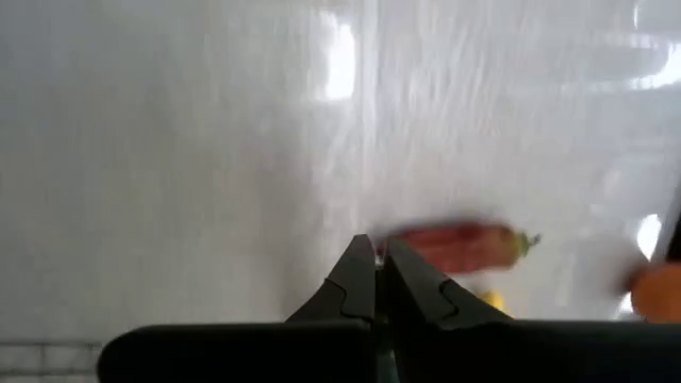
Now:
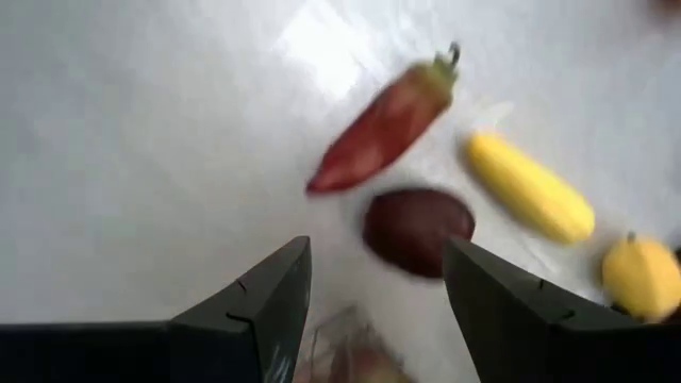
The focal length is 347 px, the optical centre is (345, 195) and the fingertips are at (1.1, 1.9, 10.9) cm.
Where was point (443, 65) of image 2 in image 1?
[525, 241]
